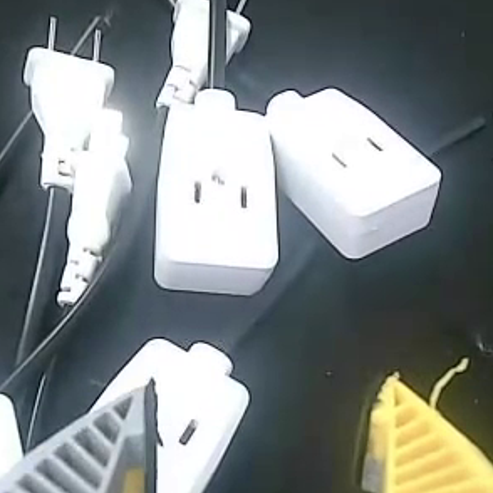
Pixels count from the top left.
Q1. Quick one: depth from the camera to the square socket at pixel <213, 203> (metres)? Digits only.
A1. 0.197

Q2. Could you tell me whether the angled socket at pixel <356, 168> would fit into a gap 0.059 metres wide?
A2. yes

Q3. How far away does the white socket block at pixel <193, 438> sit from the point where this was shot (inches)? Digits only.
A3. 6.5

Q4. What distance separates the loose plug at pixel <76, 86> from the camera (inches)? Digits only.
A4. 8.4

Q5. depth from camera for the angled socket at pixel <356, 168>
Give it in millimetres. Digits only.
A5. 207

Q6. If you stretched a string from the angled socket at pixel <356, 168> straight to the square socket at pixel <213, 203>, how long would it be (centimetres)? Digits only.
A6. 4.1

